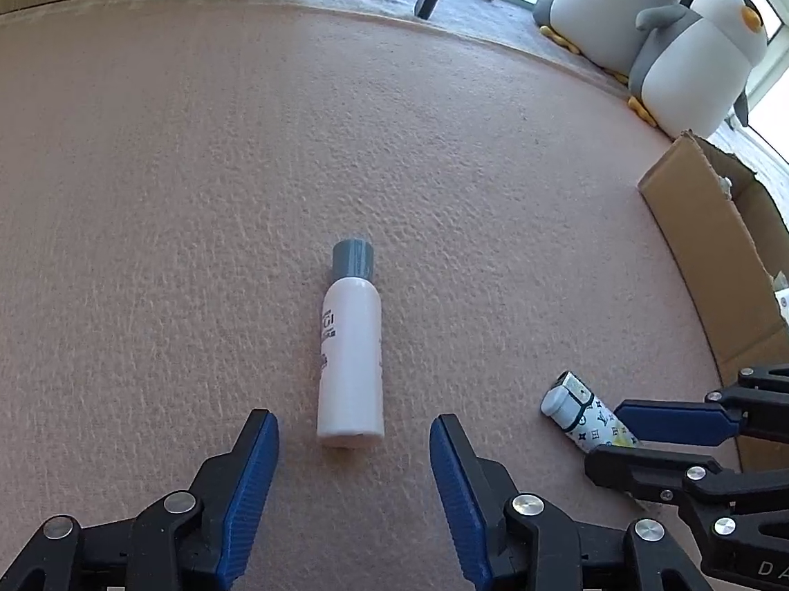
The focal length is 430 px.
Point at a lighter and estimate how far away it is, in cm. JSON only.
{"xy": [583, 407], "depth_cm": 14.9}
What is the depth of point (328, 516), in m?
0.12
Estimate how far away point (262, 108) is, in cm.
20.0
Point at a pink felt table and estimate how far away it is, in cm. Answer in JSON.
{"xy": [75, 251], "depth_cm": 14.0}
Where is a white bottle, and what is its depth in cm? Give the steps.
Pixel: (350, 349)
Endpoints: (320, 343), (381, 343)
Apparent span = 381 - 320 = 61 px
Actual span ≈ 1.9 cm
Distance from the camera = focal length * actual span / apparent span = 430 * 1.9 / 61 = 13.4 cm
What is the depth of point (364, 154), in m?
0.20
